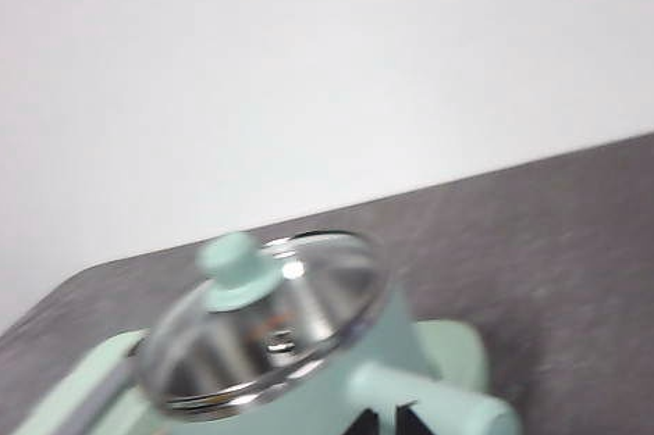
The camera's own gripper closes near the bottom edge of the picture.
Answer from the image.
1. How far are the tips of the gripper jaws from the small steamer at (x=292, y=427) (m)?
0.19 metres.
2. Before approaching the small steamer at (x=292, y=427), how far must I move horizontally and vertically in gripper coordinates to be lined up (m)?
Left by 0.04 metres and down by 0.10 metres.
